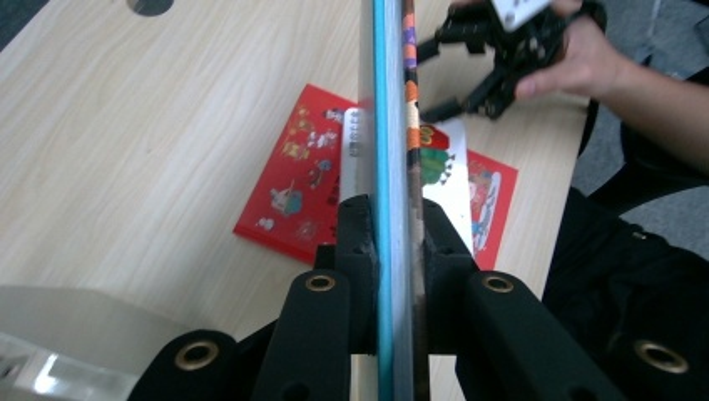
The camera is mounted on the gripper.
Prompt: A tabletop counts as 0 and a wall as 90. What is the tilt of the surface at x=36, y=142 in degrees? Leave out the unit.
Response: 0

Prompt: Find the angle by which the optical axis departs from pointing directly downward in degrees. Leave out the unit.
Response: 18

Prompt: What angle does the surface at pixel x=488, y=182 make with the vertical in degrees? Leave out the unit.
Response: 89

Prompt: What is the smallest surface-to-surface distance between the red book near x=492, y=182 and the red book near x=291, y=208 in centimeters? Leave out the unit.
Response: 13.0

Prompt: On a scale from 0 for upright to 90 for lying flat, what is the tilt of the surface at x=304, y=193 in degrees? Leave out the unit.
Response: 89

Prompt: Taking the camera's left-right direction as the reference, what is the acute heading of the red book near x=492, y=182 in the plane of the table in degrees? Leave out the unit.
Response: 86

